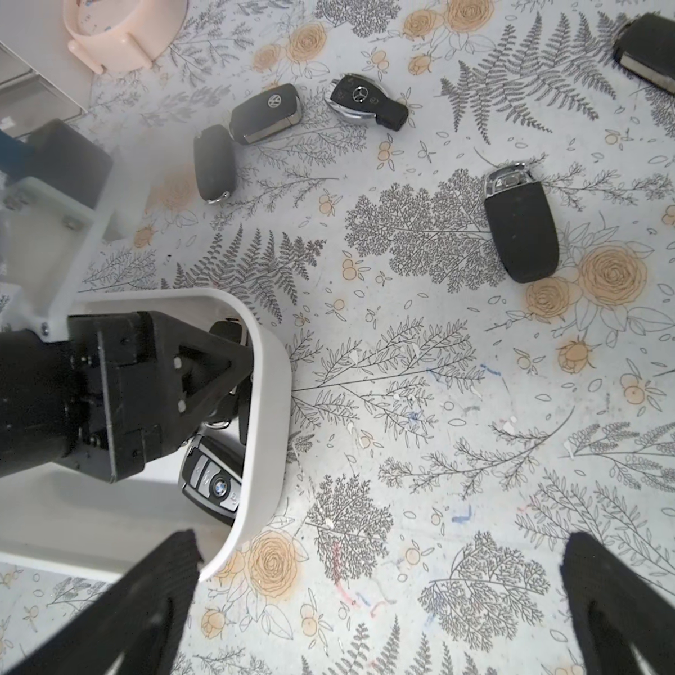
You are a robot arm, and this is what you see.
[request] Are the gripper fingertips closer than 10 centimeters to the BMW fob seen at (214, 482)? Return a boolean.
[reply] false
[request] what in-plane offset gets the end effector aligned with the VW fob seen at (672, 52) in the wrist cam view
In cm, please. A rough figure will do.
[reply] right: 19 centimeters; up: 13 centimeters
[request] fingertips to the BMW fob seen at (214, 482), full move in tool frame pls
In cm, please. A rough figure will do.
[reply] left: 12 centimeters; down: 11 centimeters; forward: 13 centimeters
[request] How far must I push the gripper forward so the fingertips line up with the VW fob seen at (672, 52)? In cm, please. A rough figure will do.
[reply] 24 centimeters
